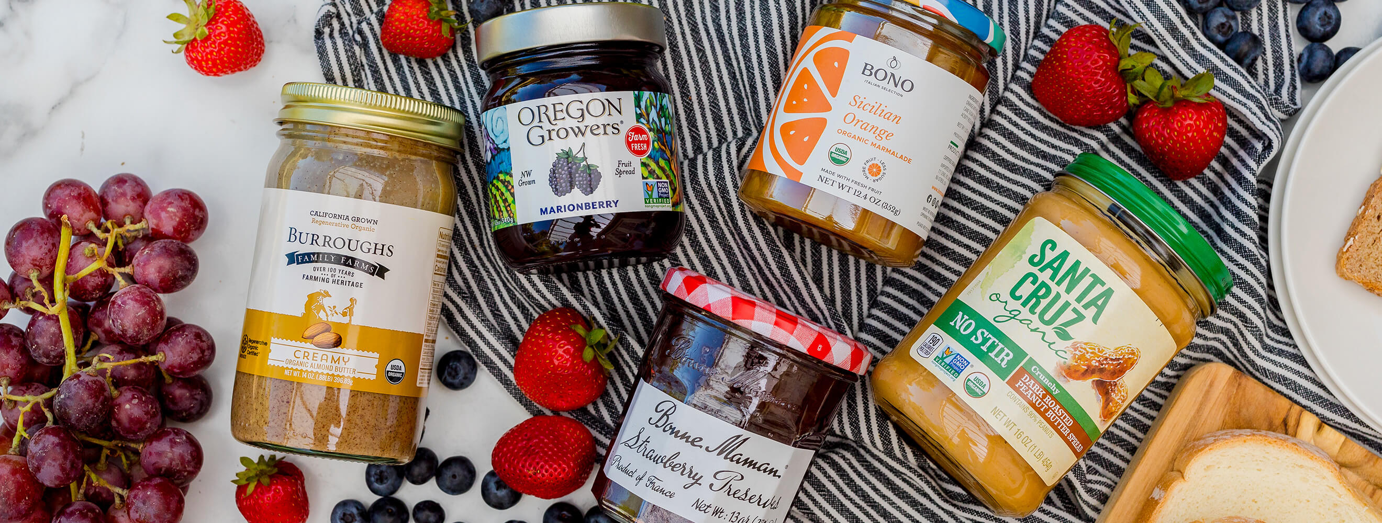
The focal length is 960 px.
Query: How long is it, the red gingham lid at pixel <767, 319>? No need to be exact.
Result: My estimate is 8 centimeters.
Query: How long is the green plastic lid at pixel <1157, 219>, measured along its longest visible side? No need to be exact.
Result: Maybe 7 centimeters.
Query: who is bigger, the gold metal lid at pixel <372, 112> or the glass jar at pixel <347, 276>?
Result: The bigger one is the glass jar.
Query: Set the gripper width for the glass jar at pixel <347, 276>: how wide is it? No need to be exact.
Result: Somewhere near 7 centimeters.
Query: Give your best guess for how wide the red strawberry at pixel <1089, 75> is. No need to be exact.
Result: I'd say 4 centimeters.
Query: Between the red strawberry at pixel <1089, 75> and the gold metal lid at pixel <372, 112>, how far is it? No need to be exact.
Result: ~27 centimeters
